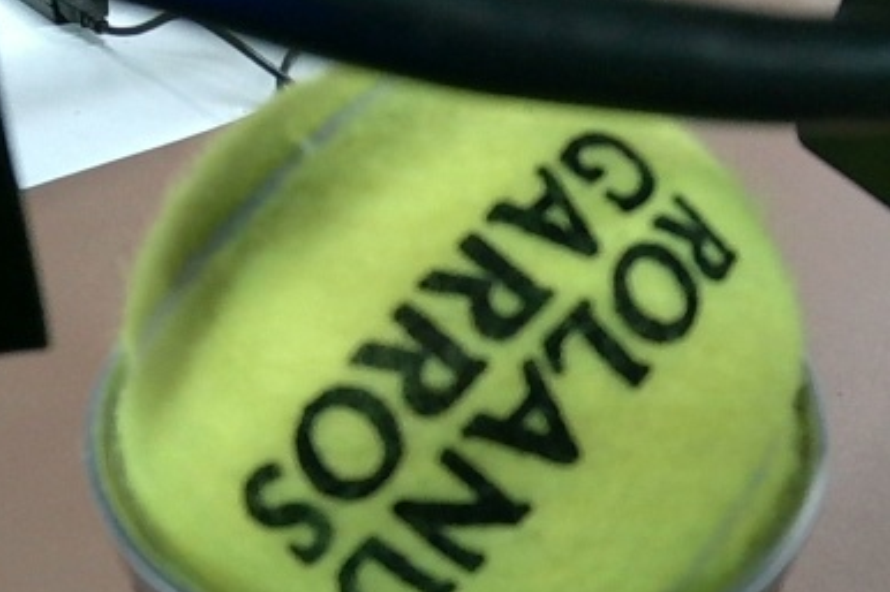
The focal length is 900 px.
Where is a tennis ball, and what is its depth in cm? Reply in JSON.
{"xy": [459, 376], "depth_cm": 7.0}
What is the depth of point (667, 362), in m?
0.07
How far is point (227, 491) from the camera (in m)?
0.07
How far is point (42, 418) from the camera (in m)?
0.36
